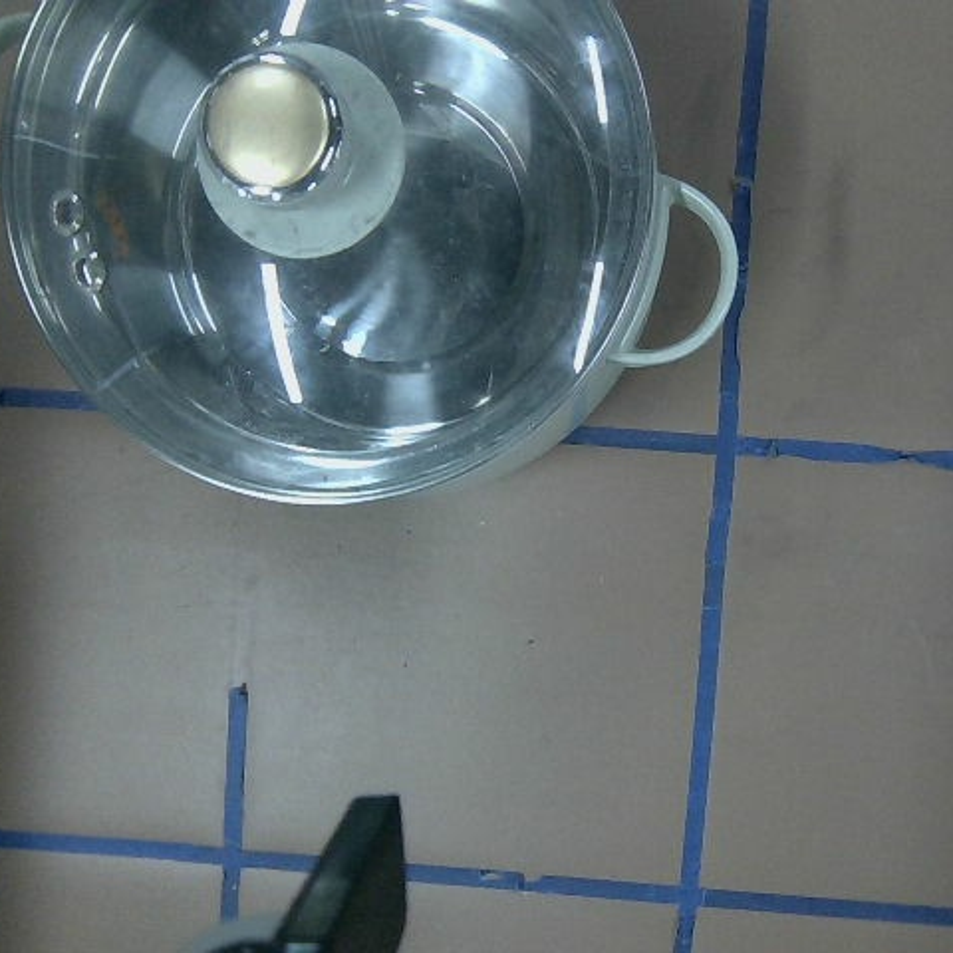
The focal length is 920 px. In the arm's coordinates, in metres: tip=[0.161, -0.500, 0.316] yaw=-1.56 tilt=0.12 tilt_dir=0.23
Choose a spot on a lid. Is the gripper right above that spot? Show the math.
Lid: at (330, 239)
Spot straight below the gripper: (652, 590)
Gap right in the picture ≈ -0.105 m
Gap up in the picture ≈ 0.139 m
Picture right, in the arm's axes = (cos(yaw), sin(yaw)) = (cos(-1.56), sin(-1.56)) = (0.011, -1.000)
Picture up, in the arm's axes = (-sin(yaw), cos(yaw)) = (1.000, 0.011)
Move = gap right · picture right + gap up · picture up = -0.105 · (0.011, -1.000) + 0.139 · (1.000, 0.011) = (0.138, 0.107) m
New position = tip + move = (0.161, -0.500) + (0.138, 0.107) = (0.299, -0.393) m
Distance to move = √(0.138² + 0.107²) = 0.175 m
Lined up (within 0.02 m)? 0.175 ≥ 0.02, so no
